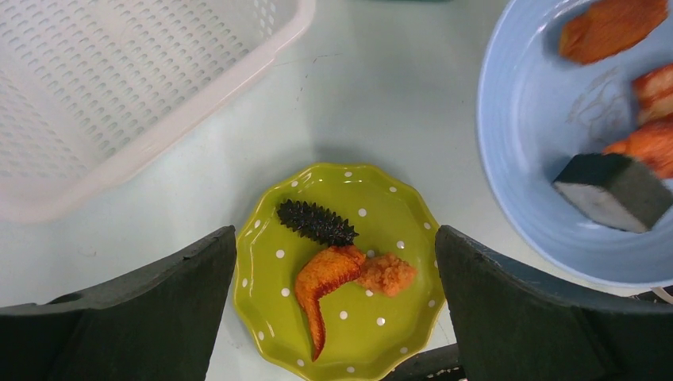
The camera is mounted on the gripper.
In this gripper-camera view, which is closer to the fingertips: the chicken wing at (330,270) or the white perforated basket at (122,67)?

the chicken wing

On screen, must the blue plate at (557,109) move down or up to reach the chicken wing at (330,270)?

down

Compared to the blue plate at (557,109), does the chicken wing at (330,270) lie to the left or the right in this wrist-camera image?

left

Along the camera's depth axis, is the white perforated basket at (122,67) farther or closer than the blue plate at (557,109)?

farther

